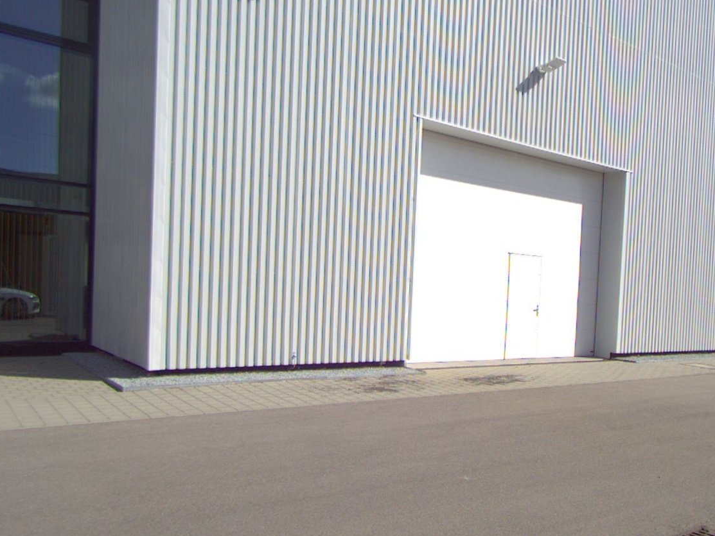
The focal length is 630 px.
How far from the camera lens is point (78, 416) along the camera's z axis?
650 centimetres

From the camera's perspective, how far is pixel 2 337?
13761 millimetres

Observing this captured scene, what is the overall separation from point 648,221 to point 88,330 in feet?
43.1

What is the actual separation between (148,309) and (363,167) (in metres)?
4.21

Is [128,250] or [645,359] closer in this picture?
[128,250]

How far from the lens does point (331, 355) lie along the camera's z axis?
34.5 ft

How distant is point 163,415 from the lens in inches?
266

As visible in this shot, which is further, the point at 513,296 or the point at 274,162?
the point at 513,296

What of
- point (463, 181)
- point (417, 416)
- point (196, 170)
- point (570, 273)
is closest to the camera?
point (417, 416)

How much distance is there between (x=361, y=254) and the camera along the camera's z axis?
35.7 feet

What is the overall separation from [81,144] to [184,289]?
529 centimetres

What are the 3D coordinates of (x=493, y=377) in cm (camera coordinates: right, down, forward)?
(229, 176, 1041)

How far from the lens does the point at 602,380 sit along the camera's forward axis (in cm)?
1082

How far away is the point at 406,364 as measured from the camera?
11.2 m

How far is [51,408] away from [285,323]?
12.8ft

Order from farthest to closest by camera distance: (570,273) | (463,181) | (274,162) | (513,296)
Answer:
(570,273), (513,296), (463,181), (274,162)

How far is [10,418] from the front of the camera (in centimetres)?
637

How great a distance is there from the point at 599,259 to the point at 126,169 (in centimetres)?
1100

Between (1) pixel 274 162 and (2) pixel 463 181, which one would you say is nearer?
(1) pixel 274 162

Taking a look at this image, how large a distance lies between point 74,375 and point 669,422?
7.98 m

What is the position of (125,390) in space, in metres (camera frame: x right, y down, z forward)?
(-2.90, 1.48, 8.00)

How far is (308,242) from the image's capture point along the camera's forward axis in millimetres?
10273

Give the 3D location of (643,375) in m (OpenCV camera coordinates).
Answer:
(5.43, 1.96, 11.62)
